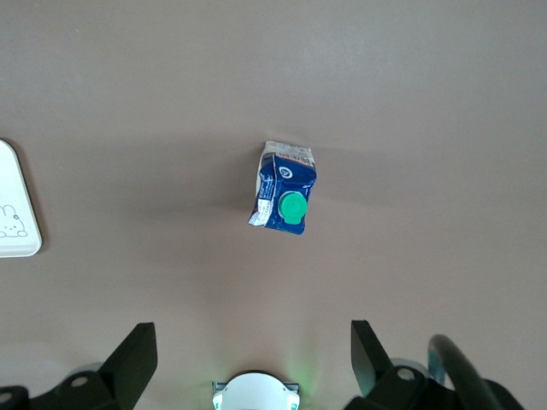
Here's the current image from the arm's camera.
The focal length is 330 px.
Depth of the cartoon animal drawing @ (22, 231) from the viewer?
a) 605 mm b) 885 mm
a)

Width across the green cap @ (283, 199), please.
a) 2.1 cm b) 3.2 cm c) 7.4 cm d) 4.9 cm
b)

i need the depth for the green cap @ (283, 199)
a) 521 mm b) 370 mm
b)

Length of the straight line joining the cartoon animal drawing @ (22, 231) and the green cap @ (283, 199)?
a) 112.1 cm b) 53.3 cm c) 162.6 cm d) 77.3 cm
b)

